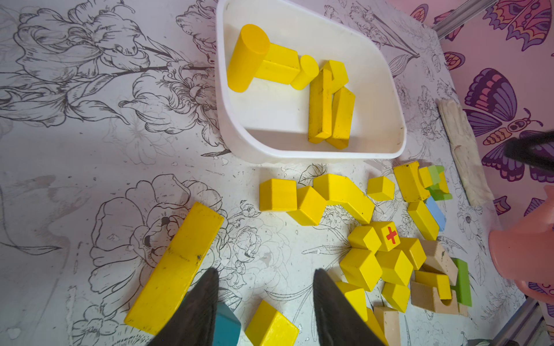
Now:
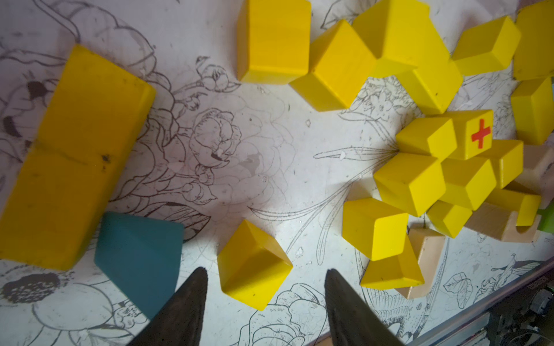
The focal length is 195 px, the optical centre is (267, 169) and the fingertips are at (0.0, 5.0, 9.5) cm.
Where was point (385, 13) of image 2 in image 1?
[327, 182]
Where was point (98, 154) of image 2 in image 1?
[195, 255]
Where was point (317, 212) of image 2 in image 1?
[308, 293]
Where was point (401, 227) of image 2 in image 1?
[361, 298]
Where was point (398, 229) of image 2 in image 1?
[359, 300]
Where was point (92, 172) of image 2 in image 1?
[190, 265]
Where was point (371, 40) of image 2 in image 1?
[323, 193]
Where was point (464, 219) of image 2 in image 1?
[406, 296]
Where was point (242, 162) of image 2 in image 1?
[261, 258]
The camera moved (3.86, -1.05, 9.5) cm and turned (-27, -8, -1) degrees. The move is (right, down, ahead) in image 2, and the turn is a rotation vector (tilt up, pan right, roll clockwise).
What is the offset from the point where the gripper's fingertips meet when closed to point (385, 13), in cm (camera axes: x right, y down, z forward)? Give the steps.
In image 1: (327, 182)
Lens distortion: small, but non-square pixels can throw off triangulation
Estimated depth ≈ 10.3 cm
Right of the camera ≈ 6.3 cm
Down from the camera ≈ -7.8 cm
From the fingertips = (right, down, depth) − fingertips = (6.3, -7.8, 10.3) − (0.0, 5.0, 9.5) = (6.3, -12.8, 0.8) cm
Between the fingers? no
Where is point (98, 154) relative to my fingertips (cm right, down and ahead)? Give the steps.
In image 1: (195, 255)
Lens distortion: small
Without the rotation = (195, 255) rotated by (27, 8, 1) degrees = (229, 156)
Parallax in x = 229 − 98 = 131 px
Pixels from centre = 229 − 267 = -38 px
Depth = (focal length × move right − pixels from centre × move ahead) / parallax = (195 × 3.86 − (-38) × 9.5) / 131 = (752.7 − (-361)) / 131 = 1113.7 / 131 = 8.5 cm
Right of the camera = (x − centre x) × depth / focal length = (98 − 267) × 8.5 / 195 = -7.4 cm
Down from the camera = (y − centre y) × depth / focal length = (154 − 169) × 8.5 / 195 = -0.7 cm
From the fingertips = (right, down, depth) − fingertips = (-7.4, -0.7, 8.5) − (0.0, 5.0, 9.5) = (-7.4, -5.7, -1.0) cm
Between the fingers? no
